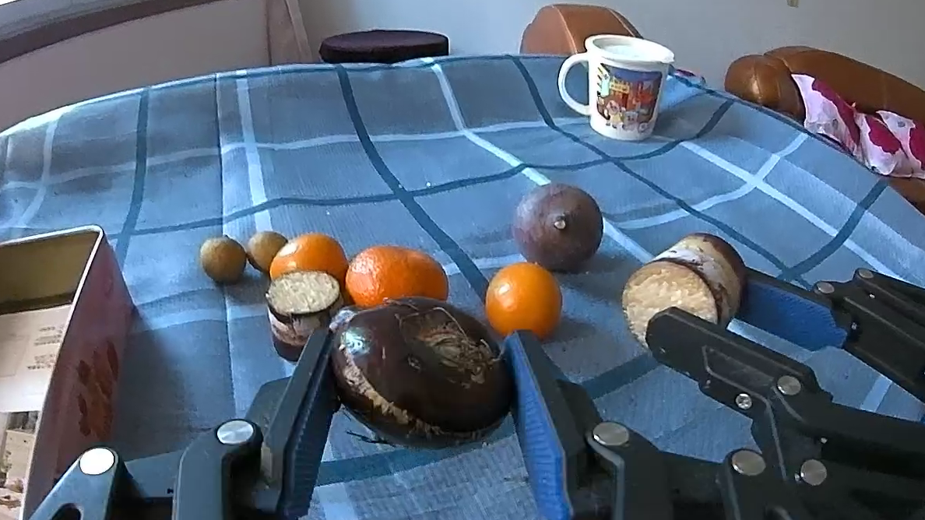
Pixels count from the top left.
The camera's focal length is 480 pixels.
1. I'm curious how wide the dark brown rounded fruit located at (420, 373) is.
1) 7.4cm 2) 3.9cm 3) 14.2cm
2) 3.9cm
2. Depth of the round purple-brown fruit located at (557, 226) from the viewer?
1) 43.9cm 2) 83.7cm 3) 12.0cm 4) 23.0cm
4) 23.0cm
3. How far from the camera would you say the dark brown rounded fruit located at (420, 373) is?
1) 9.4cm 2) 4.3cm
1) 9.4cm
